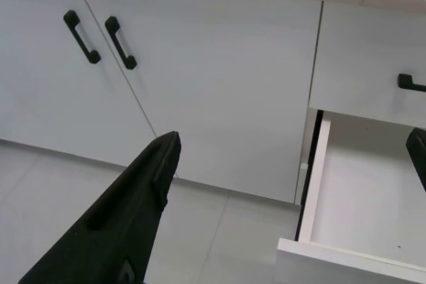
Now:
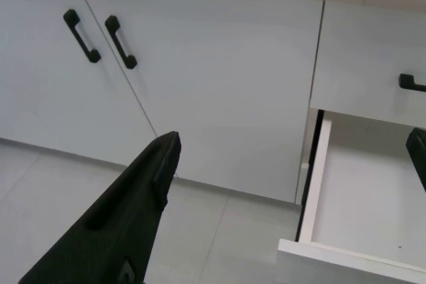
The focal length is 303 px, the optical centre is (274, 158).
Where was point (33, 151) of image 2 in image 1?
[32, 152]
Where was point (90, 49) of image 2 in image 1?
[90, 50]
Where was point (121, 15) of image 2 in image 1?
[121, 16]
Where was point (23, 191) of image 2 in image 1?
[22, 193]
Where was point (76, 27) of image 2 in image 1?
[76, 28]
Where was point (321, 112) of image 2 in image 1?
[320, 112]
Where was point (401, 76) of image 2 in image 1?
[400, 76]
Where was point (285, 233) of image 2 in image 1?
[284, 233]
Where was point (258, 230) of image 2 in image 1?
[258, 230]
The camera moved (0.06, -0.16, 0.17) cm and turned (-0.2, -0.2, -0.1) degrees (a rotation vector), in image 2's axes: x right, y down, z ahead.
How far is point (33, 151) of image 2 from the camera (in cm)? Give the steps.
Same point in image 1: (32, 152)
Lens distortion: small
Without the rotation = (32, 152) rotated by (0.2, 0.2, 0.1) degrees = (34, 151)
Shift in x = 34 - 33 = 1 px, too small to triangulate
Estimated depth ≈ 113.6 cm
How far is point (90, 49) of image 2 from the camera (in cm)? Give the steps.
Same point in image 1: (90, 50)
Lens distortion: small
Without the rotation = (90, 50) rotated by (0.2, 0.2, 0.1) degrees = (91, 49)
Shift in x = 91 - 90 = 1 px, too small to triangulate
Estimated depth ≈ 59.8 cm
